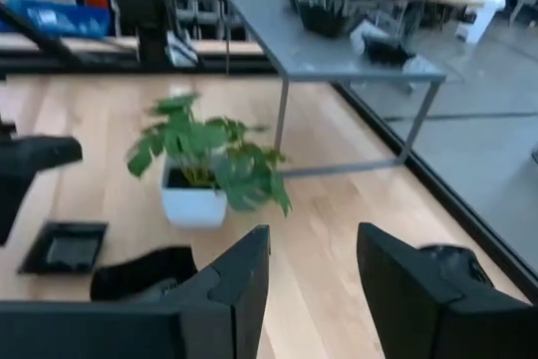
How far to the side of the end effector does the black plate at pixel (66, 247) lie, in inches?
left by 8.7 inches
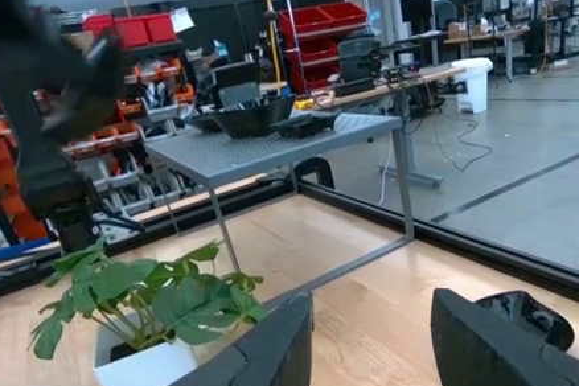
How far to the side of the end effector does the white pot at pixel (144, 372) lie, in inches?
left by 5.9 inches
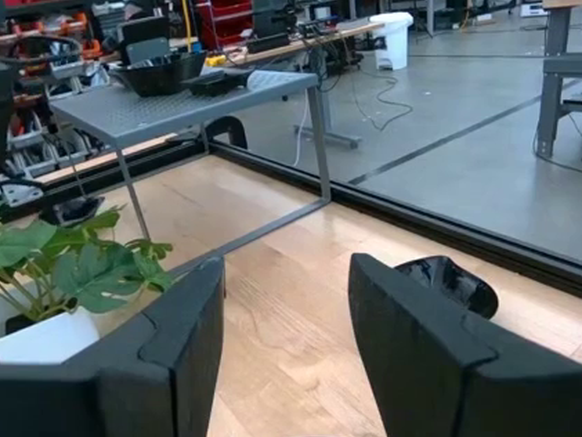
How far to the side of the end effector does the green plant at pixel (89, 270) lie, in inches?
left by 4.4 inches
